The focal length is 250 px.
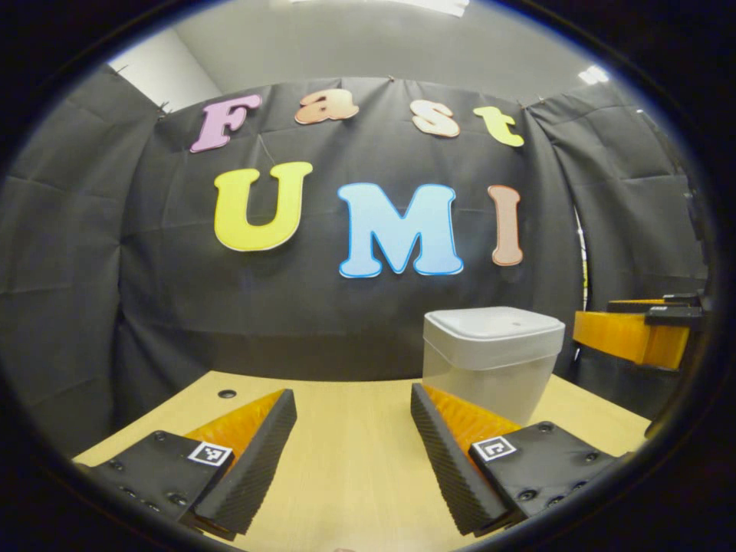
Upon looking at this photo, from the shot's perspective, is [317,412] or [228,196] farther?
[228,196]

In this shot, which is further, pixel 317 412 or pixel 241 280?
pixel 241 280

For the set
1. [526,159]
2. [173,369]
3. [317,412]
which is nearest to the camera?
[317,412]

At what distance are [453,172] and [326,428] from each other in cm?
96.5

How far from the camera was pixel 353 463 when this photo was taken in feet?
1.112

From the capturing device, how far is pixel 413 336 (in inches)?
29.93

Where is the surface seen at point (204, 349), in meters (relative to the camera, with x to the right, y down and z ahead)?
(-0.561, 0.287, 0.674)

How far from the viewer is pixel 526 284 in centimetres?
79.5

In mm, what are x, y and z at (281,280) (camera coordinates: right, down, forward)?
(-259, 13, 705)

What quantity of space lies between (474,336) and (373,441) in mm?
352

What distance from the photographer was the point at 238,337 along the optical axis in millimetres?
689

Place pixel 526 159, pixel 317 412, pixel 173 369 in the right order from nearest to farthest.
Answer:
1. pixel 317 412
2. pixel 173 369
3. pixel 526 159

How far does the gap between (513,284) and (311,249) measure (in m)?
0.714

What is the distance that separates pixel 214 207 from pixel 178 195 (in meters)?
0.189

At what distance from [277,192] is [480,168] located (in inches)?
29.15

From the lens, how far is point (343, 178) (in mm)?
728

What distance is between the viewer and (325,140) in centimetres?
72.0

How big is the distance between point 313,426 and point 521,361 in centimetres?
47.2

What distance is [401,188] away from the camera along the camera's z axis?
757 mm

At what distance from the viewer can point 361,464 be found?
33.7 cm

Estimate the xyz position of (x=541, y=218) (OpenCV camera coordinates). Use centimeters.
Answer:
(72.4, -27.8, 80.6)

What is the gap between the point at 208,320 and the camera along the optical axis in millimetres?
673
